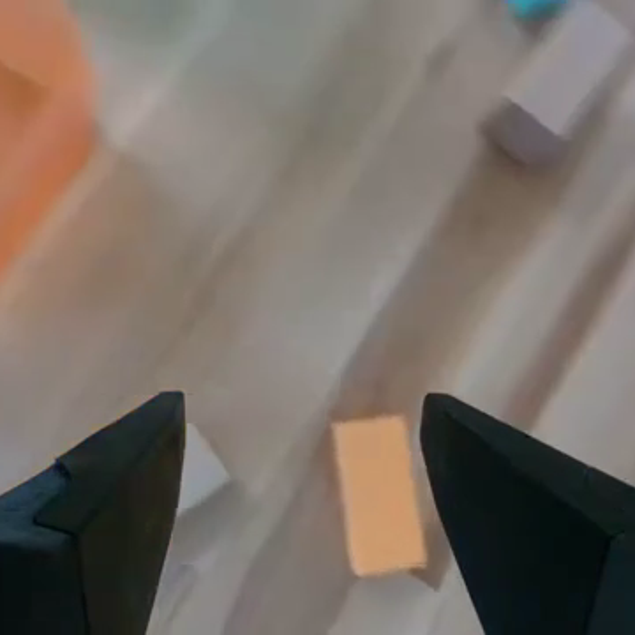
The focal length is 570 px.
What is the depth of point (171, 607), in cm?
23.3
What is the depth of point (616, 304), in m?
0.262
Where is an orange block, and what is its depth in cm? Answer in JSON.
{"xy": [373, 440], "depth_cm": 23.5}
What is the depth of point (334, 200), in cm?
25.6
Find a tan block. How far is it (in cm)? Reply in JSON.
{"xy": [549, 99], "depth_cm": 23.8}
